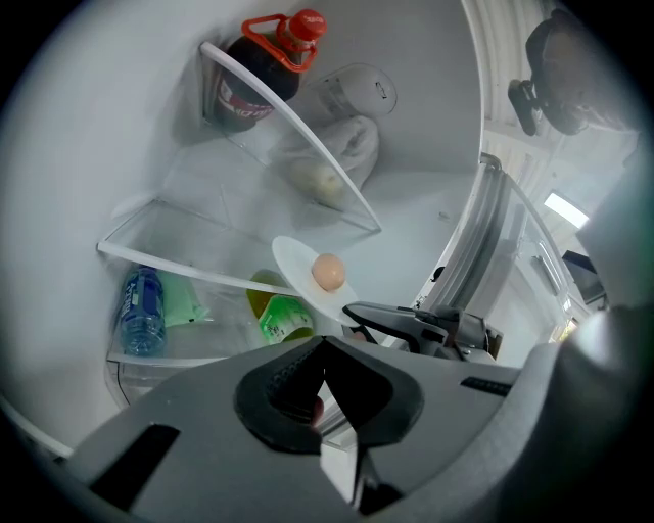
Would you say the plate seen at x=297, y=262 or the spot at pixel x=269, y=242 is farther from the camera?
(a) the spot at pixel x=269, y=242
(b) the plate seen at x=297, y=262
a
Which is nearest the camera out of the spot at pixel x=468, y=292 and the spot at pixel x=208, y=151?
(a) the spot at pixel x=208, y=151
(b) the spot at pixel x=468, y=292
b
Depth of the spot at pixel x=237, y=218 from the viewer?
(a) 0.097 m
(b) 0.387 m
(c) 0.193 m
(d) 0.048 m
b
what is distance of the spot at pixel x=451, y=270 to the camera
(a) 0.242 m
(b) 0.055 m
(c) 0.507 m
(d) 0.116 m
a
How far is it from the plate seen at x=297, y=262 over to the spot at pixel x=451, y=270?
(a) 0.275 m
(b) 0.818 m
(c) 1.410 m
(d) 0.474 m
a
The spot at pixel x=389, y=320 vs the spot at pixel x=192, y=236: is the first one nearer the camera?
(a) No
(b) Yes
b
